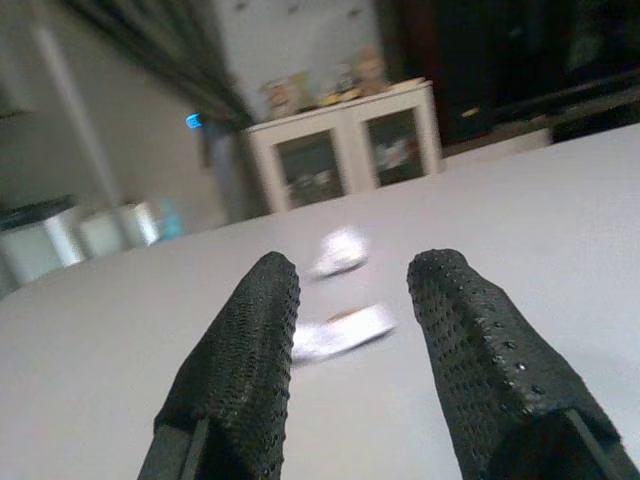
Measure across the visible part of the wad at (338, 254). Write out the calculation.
Physical size: about 4.6 cm
Opposite edges: (331, 234), (344, 271)
Size in pixels = sqrt((344 - 331)^2 + (271 - 234)^2) = 39 px
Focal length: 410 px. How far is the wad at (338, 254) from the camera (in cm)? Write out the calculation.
Depth = focal length * physical size / size in pixels = 410 * 4.6 / 39 = 48.4 cm
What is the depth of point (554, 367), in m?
0.062
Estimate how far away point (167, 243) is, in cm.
76.1
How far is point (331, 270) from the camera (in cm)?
44.0
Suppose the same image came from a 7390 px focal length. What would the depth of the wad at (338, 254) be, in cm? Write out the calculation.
Depth = focal length * physical size / size in pixels = 7390 * 4.6 / 39 = 871.6 cm
